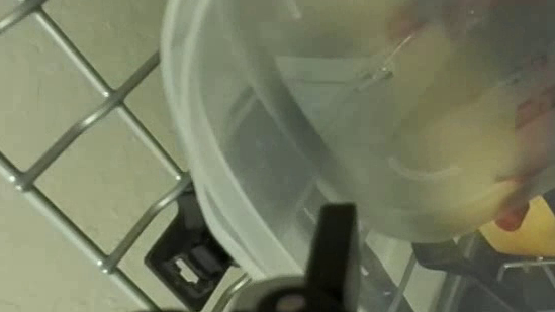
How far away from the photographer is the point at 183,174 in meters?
0.29

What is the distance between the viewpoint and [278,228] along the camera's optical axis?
7.16 inches

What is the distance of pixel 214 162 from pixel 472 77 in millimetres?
111

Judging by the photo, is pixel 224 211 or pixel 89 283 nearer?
pixel 224 211

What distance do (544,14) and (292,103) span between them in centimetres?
9.2

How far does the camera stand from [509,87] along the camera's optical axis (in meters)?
0.24

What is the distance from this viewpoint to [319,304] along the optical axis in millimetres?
116

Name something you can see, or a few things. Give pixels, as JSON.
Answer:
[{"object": "clear plastic container", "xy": [468, 47]}]

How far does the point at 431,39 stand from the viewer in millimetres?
236

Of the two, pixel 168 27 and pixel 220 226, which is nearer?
pixel 168 27

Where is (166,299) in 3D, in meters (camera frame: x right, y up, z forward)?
(-0.041, -0.055, 0.296)

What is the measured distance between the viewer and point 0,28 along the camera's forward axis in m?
0.26

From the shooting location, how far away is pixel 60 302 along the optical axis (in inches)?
15.65

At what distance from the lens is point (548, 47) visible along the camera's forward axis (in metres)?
0.24

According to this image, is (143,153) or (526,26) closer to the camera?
(526,26)

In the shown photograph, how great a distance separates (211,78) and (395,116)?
0.299 feet

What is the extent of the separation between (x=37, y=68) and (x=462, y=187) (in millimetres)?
243

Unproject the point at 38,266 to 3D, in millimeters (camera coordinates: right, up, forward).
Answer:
(-114, -54, 393)
